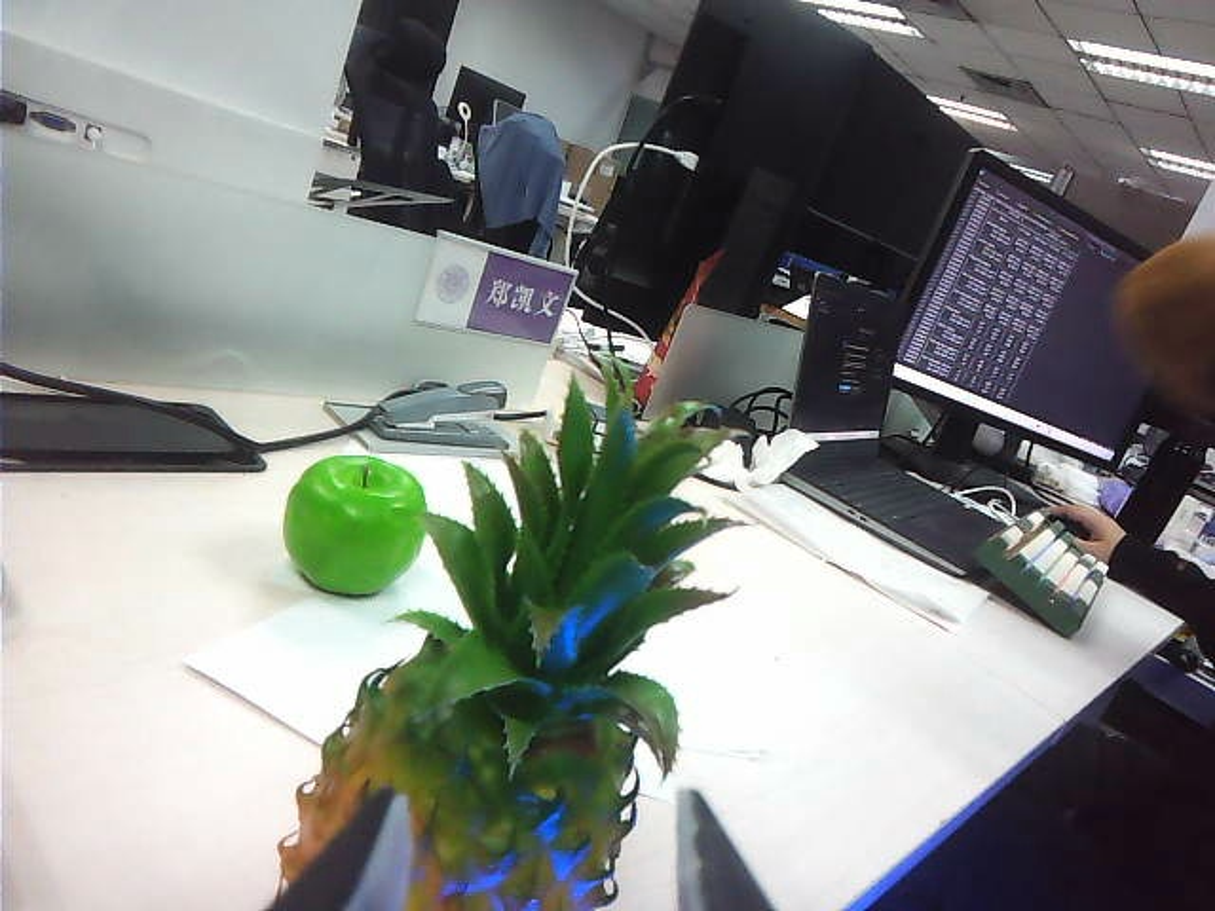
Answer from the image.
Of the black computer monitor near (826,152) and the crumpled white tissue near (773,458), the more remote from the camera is the black computer monitor.
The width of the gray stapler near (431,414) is 55 mm.
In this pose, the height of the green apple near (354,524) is 67 mm.
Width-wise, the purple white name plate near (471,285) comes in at 81 mm.
